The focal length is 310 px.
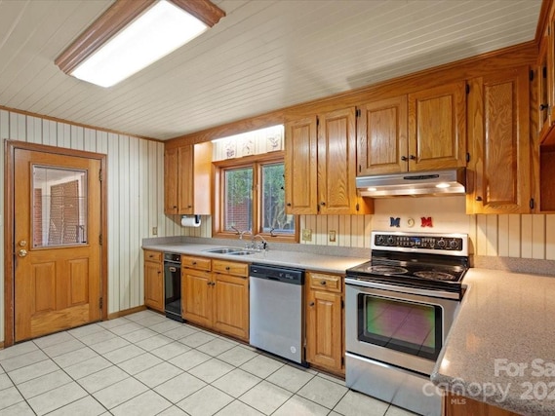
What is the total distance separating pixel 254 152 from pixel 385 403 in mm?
2751

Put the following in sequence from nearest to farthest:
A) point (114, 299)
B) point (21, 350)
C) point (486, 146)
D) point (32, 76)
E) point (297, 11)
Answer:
point (297, 11)
point (486, 146)
point (32, 76)
point (21, 350)
point (114, 299)

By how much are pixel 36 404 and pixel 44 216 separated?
1951 millimetres

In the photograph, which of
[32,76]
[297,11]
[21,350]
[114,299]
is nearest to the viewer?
[297,11]

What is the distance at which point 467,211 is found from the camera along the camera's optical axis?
211 centimetres

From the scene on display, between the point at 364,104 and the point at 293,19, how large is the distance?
42.7 inches

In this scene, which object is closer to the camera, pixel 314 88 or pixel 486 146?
pixel 486 146

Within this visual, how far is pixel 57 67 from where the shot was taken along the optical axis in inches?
88.2

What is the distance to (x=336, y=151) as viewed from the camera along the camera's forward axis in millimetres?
2688

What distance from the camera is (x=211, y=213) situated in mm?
4181

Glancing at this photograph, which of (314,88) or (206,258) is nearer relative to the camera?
(314,88)

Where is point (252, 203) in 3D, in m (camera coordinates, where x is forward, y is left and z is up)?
(3.85, 0.32, 0.06)

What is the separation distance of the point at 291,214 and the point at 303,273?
2.72 feet

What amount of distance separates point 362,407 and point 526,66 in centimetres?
245

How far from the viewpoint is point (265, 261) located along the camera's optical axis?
2.77 meters

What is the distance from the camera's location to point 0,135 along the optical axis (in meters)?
3.03

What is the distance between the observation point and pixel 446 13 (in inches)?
62.7

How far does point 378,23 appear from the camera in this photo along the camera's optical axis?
1.69 m

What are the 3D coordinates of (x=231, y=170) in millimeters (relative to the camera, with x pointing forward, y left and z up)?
(4180, 621, 504)

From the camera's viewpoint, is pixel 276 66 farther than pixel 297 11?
Yes

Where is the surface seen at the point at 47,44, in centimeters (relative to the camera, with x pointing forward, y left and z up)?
(193, 143, 102)

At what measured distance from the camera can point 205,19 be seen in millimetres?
1614

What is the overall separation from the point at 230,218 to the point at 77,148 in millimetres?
1960
